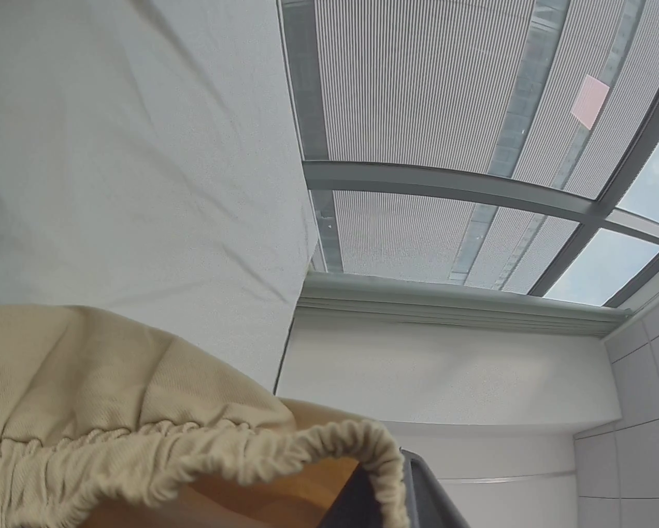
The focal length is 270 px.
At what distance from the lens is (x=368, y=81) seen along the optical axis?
1037 millimetres

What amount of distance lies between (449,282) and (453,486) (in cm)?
185.4

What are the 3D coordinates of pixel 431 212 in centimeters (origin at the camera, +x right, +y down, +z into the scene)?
(52.9, -28.6, 136.1)

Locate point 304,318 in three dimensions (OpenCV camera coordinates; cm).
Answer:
(-20.3, 41.8, 210.3)

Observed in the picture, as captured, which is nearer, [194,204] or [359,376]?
[194,204]

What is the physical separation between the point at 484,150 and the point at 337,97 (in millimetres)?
714

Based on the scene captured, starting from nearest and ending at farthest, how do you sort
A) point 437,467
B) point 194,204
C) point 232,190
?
point 194,204, point 232,190, point 437,467

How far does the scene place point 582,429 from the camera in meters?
1.439

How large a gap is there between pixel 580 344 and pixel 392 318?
177.9cm

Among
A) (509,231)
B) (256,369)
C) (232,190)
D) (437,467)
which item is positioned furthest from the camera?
(437,467)

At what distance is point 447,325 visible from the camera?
1.929 metres

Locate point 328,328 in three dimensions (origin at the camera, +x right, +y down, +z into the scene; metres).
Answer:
(-0.018, 0.489, 2.051)

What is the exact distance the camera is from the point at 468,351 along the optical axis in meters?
1.787

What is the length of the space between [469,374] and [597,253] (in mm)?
1271

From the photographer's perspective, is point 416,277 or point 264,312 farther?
point 416,277

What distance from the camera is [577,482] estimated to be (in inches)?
52.82

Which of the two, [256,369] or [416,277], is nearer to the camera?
[256,369]

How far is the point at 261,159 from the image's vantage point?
0.874 meters

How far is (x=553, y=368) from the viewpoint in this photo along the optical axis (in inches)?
62.13

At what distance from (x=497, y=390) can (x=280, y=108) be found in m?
2.139

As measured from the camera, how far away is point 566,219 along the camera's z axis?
45.31 inches

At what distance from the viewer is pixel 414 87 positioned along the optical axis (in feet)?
3.304

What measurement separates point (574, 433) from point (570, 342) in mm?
1097
